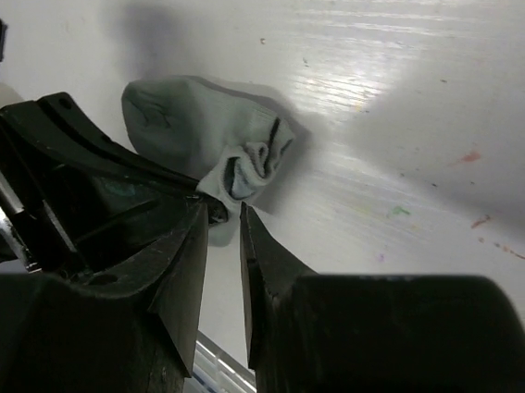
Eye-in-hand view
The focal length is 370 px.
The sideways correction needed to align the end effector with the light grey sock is 1.4 centimetres left.
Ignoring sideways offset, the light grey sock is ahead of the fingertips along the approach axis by 7.7 centimetres.
